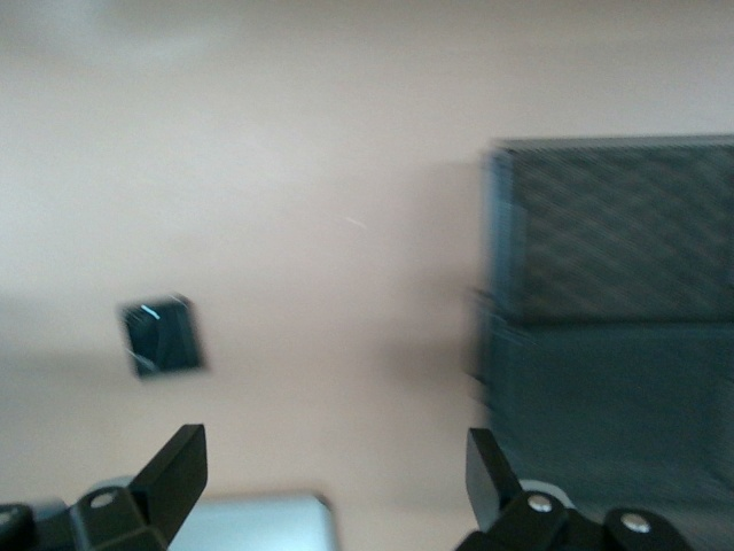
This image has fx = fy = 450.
the surface at [504, 55] depth estimate: 0.41 m
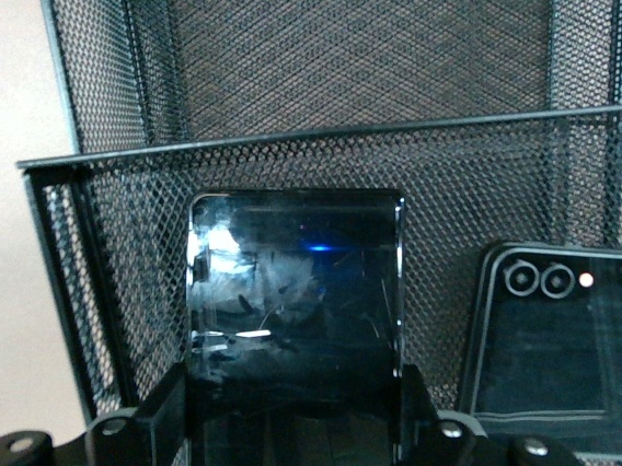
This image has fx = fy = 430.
the surface at [344, 44] depth estimate: 0.26 m
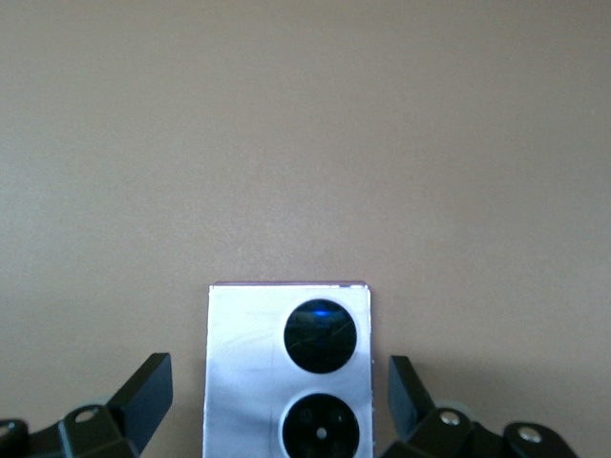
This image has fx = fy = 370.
the surface at [205, 31] depth estimate: 0.22 m
